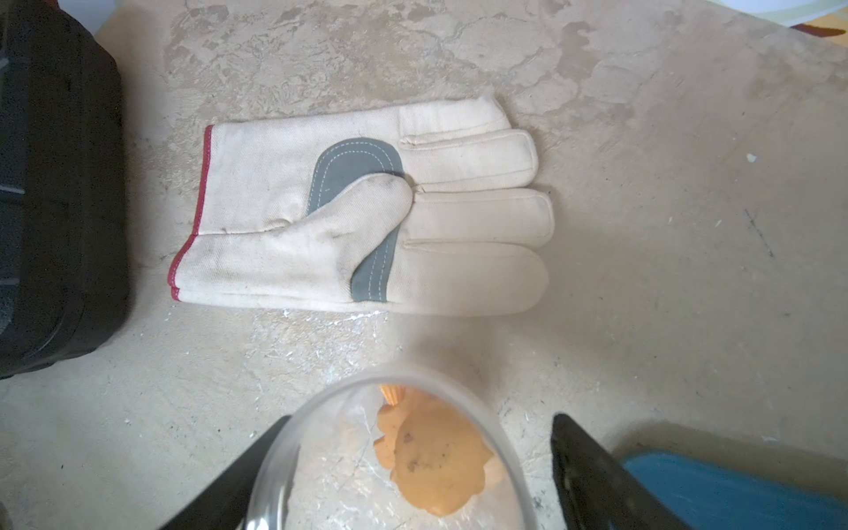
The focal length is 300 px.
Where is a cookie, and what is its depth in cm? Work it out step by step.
Location: (436, 462)
Edge pixels: (396, 441), (485, 474)
Span in pixels = sqrt((485 - 396)**2 + (474 - 441)**2) = 95 px
Actual span ~ 3.8 cm
Distance = focal length * actual span / span in pixels = 300 * 3.8 / 95 = 12.0 cm
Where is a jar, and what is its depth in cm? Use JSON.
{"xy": [321, 458], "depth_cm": 17.9}
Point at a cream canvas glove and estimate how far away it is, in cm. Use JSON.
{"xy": [367, 215], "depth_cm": 18.8}
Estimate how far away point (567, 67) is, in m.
0.214
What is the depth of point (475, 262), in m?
0.180
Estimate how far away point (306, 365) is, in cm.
19.2
